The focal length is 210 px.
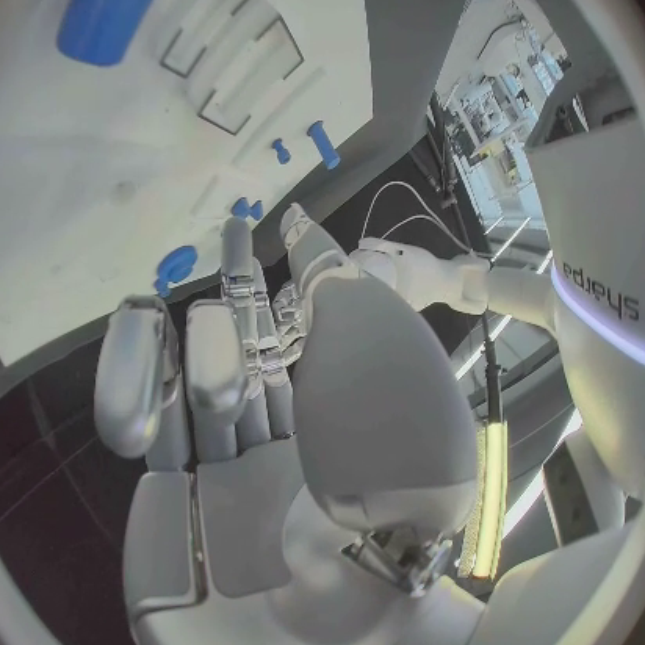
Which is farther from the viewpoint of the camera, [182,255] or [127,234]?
[182,255]

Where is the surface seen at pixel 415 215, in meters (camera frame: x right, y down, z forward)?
(0.327, -0.293, 0.664)

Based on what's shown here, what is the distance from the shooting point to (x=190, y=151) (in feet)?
0.41

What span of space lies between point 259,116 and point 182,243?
0.16 metres

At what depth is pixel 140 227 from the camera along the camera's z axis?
0.14 metres

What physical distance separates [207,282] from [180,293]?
69 mm

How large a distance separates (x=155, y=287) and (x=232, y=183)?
17.3 centimetres

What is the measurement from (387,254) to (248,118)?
0.31 m

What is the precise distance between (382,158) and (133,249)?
1.840ft

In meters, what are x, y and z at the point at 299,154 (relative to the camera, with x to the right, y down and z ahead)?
(-0.026, -0.169, 0.233)

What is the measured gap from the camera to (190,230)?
0.22 metres

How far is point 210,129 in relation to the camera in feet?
0.40

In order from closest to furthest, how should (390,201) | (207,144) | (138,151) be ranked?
(138,151) < (207,144) < (390,201)

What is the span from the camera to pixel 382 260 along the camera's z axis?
0.36 meters

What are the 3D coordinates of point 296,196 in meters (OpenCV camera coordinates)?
(-0.046, -0.185, 0.360)

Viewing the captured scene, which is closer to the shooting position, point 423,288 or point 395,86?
point 395,86

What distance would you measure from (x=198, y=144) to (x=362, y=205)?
1.985ft

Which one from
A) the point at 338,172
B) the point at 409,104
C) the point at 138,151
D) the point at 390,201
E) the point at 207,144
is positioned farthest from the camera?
the point at 390,201

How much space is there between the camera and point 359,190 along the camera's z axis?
63.5 cm

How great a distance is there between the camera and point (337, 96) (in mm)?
175

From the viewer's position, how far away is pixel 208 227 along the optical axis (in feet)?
0.79

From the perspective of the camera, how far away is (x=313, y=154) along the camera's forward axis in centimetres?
25.8

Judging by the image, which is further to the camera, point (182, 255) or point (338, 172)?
point (338, 172)
